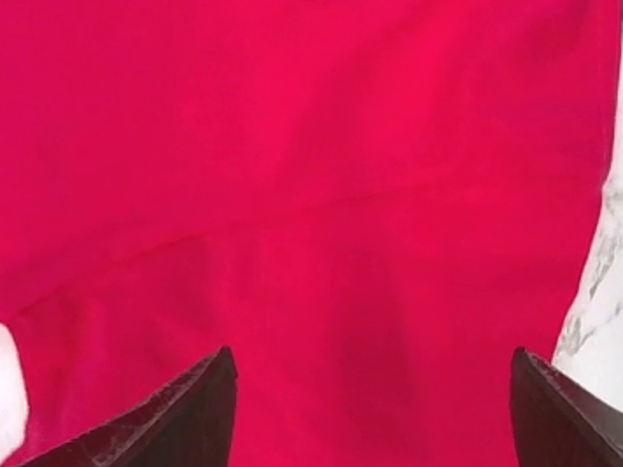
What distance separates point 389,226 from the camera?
24.7 centimetres

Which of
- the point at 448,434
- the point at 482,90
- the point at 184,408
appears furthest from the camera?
the point at 482,90

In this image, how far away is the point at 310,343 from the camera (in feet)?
0.786

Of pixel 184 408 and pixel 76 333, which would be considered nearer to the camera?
pixel 184 408

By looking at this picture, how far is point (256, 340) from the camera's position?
240mm

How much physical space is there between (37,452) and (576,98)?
229 millimetres

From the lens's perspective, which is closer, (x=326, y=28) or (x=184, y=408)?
(x=184, y=408)

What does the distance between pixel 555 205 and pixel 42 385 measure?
0.629 feet

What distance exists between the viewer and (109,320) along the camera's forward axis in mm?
240

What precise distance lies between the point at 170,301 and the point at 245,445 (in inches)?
2.19

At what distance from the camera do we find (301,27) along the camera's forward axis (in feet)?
0.858

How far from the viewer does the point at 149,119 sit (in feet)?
0.834

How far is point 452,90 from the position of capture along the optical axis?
0.256m

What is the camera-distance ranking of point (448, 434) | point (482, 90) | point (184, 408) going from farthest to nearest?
point (482, 90), point (448, 434), point (184, 408)

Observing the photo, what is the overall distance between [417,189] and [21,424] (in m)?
0.159

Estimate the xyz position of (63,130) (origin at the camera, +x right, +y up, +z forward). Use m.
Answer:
(-0.087, 0.036, 0.253)

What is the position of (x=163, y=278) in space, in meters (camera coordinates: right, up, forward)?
(-0.051, -0.016, 0.243)

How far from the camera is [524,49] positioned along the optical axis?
0.845 ft

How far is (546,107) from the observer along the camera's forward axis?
253 millimetres

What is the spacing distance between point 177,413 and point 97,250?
0.147 m

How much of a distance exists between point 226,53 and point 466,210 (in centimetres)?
10.5

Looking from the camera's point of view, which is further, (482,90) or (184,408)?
(482,90)

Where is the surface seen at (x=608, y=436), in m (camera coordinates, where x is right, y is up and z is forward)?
(0.041, -0.028, 0.090)
